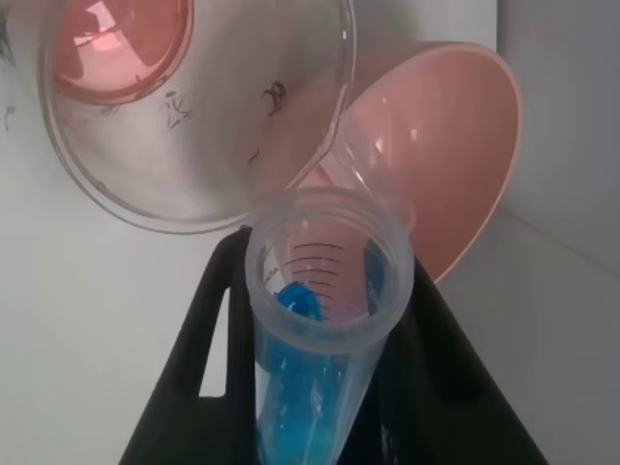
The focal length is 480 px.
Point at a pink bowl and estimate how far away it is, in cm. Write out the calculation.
Location: (438, 115)
Edges: (386, 177), (519, 91)
Size in pixels = √((519 - 386)² + (177 - 91)²) = 158 px
Physical size ≈ 8.5 cm
Distance from the camera = focal length · physical size / size in pixels = 480 · 8.5 / 158 = 25.8 cm
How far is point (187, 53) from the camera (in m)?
0.207
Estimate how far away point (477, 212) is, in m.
0.280
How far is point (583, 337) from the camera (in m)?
0.399
